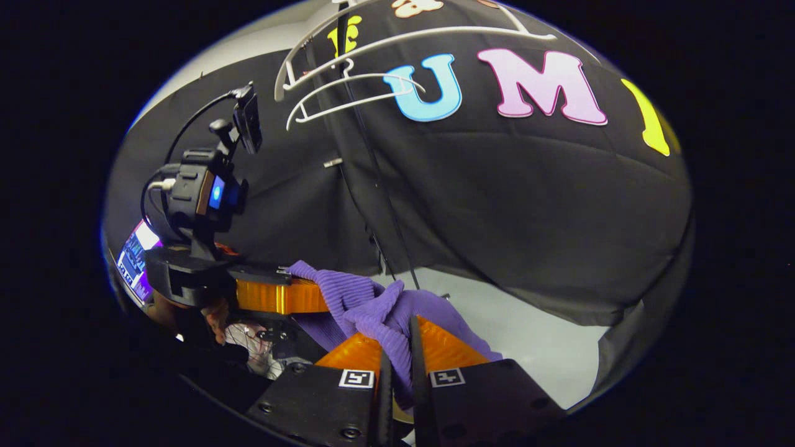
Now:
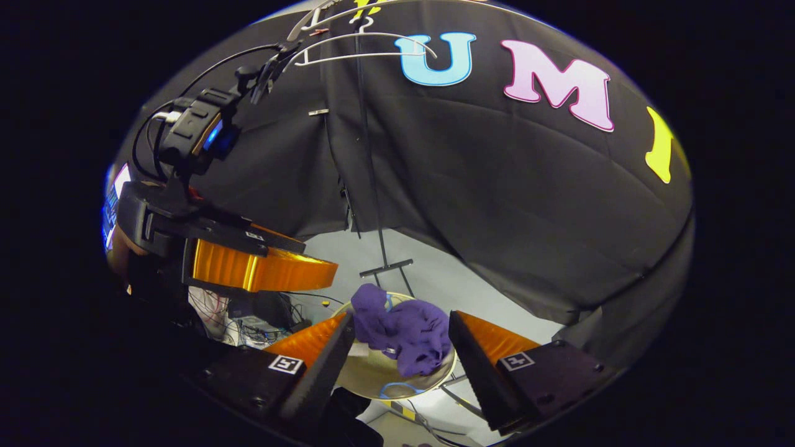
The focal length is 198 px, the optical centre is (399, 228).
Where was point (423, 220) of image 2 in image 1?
[453, 255]
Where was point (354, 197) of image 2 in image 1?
[383, 242]
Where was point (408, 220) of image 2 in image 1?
[439, 256]
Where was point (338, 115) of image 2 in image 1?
[353, 163]
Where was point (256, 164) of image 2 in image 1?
[282, 218]
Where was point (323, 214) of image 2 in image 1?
[355, 261]
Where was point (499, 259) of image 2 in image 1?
[534, 279]
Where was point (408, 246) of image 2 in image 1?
[444, 281]
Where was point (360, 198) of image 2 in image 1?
[389, 240]
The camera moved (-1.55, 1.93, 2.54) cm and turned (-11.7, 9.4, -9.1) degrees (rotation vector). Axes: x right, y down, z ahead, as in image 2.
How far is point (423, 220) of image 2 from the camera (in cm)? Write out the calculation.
In image 1: (453, 255)
Lens distortion: small
Without the rotation = (453, 255) rotated by (11.7, -9.4, 9.1) degrees = (417, 220)
Shift in x = 417 - 423 = -6 px, too small to triangulate
Depth by eye ≈ 96.5 cm
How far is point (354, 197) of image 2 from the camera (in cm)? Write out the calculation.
In image 1: (383, 242)
Lens distortion: small
Without the rotation = (383, 242) rotated by (11.7, -9.4, 9.1) degrees = (350, 196)
Shift in x = 350 - 354 = -4 px, too small to triangulate
Depth by eye ≈ 116.4 cm
